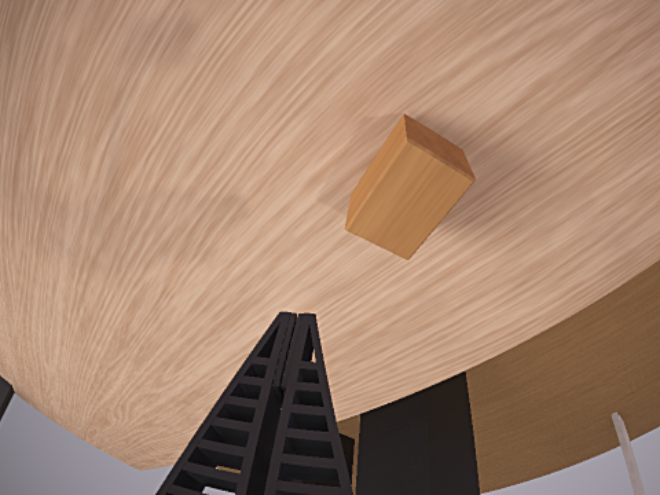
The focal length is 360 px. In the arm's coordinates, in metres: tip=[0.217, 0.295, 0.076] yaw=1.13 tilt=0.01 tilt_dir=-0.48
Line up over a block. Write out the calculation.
Block: pixel (409, 189)
Where the gripper would land: (336, 184)
Gap right in the image ≈ 0.045 m
Gap up in the image ≈ 0.022 m
Image right, in the arm's axes = (cos(yaw), sin(yaw)) = (cos(1.13), sin(1.13)) = (0.427, 0.904)
Image up, in the arm's axes = (-sin(yaw), cos(yaw)) = (-0.904, 0.427)
Move = gap right · image right + gap up · image up = 0.045 · (0.427, 0.904) + 0.022 · (-0.904, 0.427) = (-0.001, 0.050) m
New position = tip + move = (0.217, 0.295) + (-0.001, 0.050) = (0.216, 0.345) m
Distance to move = √((-0.001)² + 0.050²) = 0.050 m
Already lined up (within 0.02 m)? 0.050 ≥ 0.02, so no
